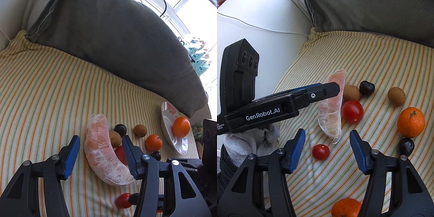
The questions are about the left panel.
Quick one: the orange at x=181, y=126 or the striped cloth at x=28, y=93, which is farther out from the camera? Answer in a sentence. Of the striped cloth at x=28, y=93 and the orange at x=181, y=126, the more remote from the camera is the orange.
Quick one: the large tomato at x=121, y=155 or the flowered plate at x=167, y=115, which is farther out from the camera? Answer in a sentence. Of the flowered plate at x=167, y=115 and the large tomato at x=121, y=155, the more remote from the camera is the flowered plate.
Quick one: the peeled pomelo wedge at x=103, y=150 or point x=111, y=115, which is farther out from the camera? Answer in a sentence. Of point x=111, y=115 and the peeled pomelo wedge at x=103, y=150, the more remote from the camera is point x=111, y=115.
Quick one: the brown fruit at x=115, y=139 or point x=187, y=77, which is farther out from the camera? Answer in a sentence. Of point x=187, y=77 and the brown fruit at x=115, y=139, the more remote from the camera is point x=187, y=77.
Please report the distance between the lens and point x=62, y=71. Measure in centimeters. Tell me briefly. The range from the camera to point x=62, y=71 is 17.4 centimeters.
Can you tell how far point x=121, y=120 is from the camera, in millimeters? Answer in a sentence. From where the picture was taken, point x=121, y=120 is about 193 millimeters away.
